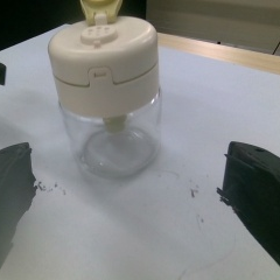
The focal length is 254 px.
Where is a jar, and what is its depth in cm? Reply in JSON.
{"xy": [110, 98], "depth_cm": 16.7}
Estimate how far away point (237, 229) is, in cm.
17.8
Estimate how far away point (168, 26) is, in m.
1.532
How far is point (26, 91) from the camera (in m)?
0.366
